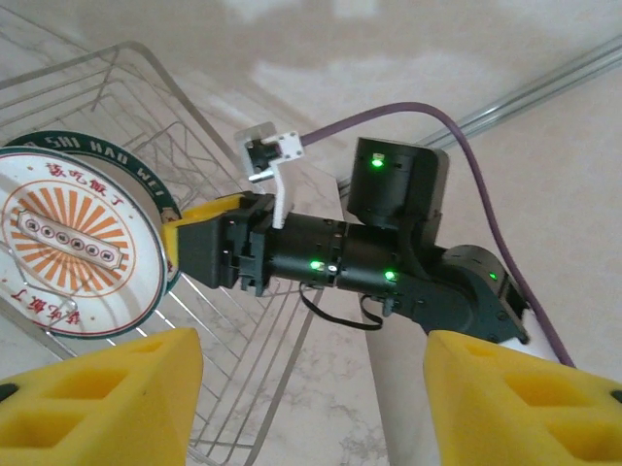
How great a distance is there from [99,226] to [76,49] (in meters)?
0.34

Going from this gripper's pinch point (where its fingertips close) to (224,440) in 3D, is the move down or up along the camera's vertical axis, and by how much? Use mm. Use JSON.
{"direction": "down", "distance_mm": 233}

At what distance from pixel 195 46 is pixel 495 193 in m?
0.60

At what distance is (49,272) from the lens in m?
0.34

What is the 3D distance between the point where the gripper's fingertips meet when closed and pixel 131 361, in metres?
0.04

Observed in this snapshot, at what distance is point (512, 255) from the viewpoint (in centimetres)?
70.0

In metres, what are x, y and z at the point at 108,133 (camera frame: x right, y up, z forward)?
(-0.267, 0.130, 0.500)

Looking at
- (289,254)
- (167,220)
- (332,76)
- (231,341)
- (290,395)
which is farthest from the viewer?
(332,76)

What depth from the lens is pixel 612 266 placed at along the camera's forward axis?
60.1cm

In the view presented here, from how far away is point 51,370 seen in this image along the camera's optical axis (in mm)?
71

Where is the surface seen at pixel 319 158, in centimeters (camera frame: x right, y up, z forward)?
(2.2, 16.3, 85.6)

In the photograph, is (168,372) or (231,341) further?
(231,341)

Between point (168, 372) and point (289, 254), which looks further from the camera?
point (289, 254)

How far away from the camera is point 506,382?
0.223 feet

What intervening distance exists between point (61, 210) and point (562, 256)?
2.381 ft

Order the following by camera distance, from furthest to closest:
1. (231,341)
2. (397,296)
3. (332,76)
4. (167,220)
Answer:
(332,76)
(231,341)
(167,220)
(397,296)

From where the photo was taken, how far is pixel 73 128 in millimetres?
466

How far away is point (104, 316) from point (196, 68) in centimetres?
39.7

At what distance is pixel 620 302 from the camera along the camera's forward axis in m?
0.59

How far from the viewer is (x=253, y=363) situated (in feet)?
1.80

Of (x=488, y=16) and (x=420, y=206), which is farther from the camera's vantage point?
(x=488, y=16)

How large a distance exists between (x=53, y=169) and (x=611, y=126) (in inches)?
31.62

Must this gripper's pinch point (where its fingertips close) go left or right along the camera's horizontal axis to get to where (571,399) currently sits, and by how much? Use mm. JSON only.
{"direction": "right", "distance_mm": 43}

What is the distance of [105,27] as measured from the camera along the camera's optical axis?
492 millimetres

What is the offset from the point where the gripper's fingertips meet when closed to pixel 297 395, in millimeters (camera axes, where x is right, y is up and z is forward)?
(-20, -229, 501)

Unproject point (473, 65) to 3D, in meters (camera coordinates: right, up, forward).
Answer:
(0.281, 0.284, 0.645)

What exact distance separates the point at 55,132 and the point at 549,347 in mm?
396
